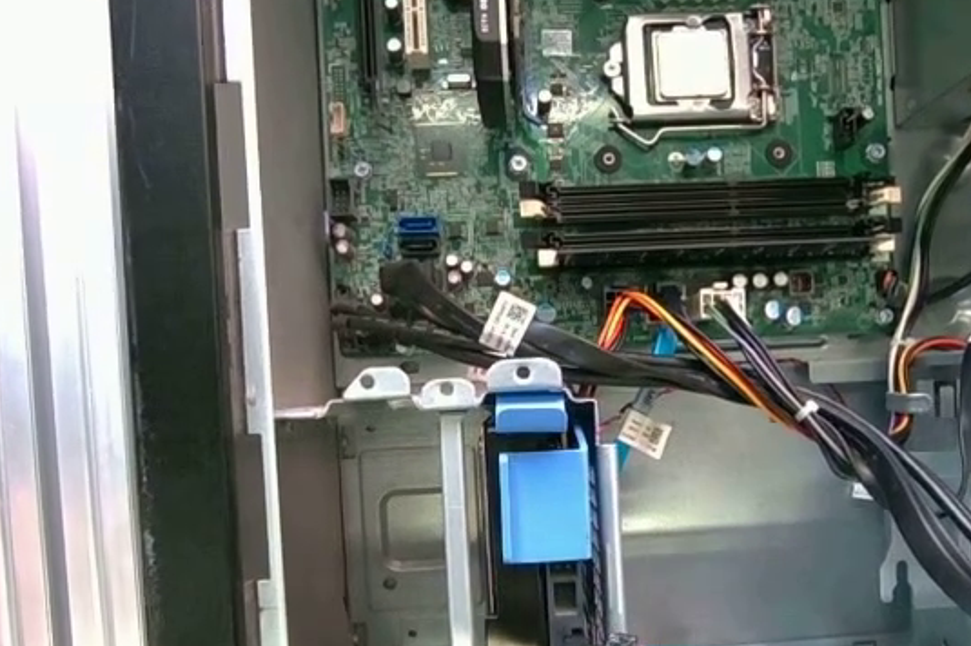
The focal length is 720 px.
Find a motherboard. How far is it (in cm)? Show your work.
Pixel: (559, 131)
Opposite edges: (327, 147), (888, 147)
Size in the image = 888 - 327 = 561 px
Real size ≈ 24.4 cm
Depth = focal length × real size / size in the image = 720 × 24.4 / 561 = 31.3 cm
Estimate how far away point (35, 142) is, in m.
0.32
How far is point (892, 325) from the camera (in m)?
0.32
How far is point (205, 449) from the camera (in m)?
0.15
